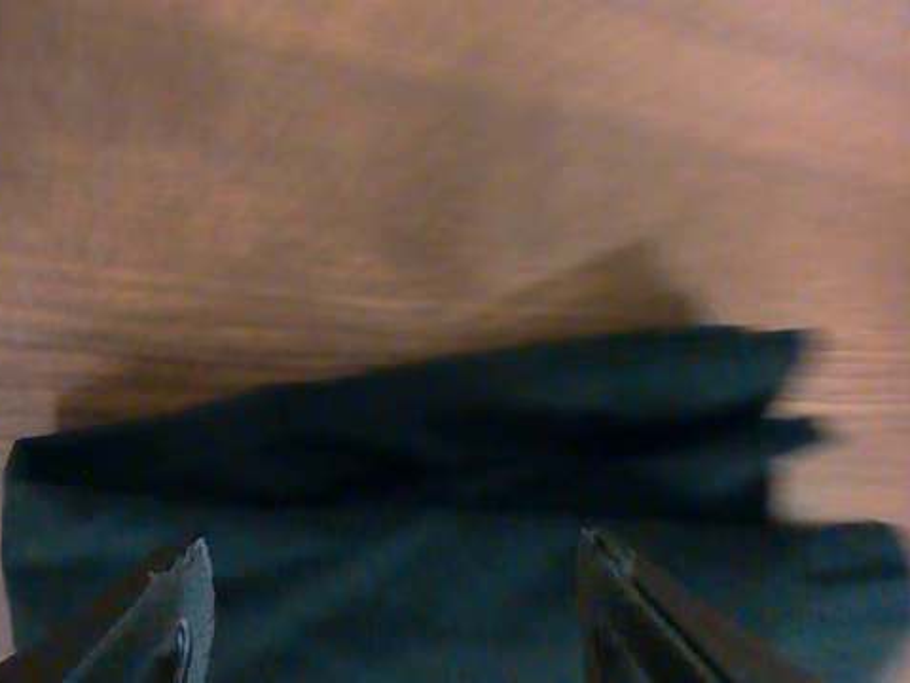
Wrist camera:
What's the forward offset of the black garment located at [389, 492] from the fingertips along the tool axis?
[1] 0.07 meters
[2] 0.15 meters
1
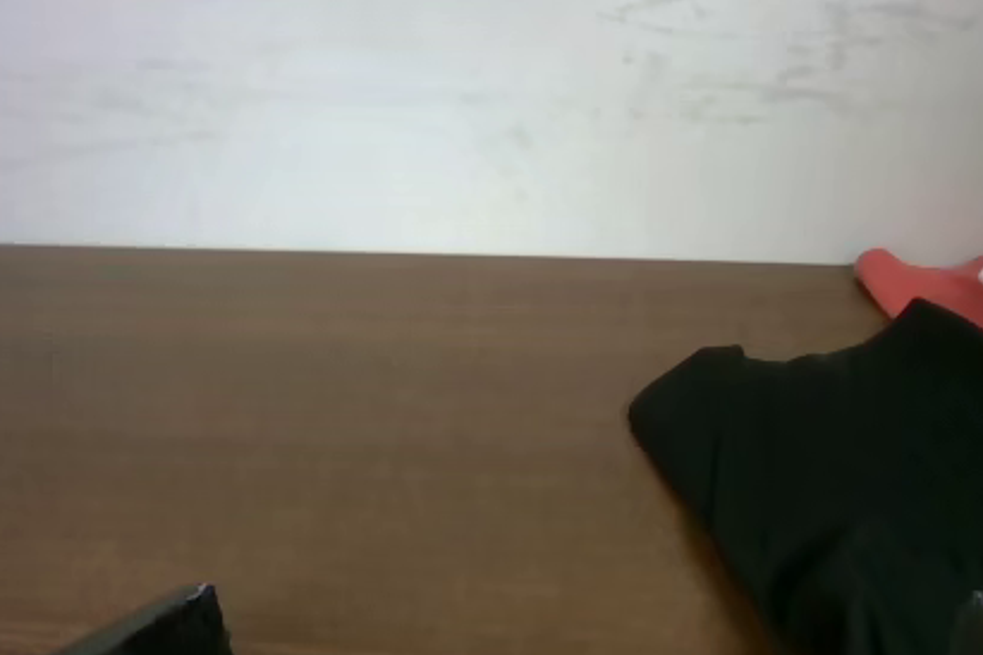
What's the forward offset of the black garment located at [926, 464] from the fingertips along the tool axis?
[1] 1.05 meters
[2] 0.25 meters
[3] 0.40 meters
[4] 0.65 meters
2
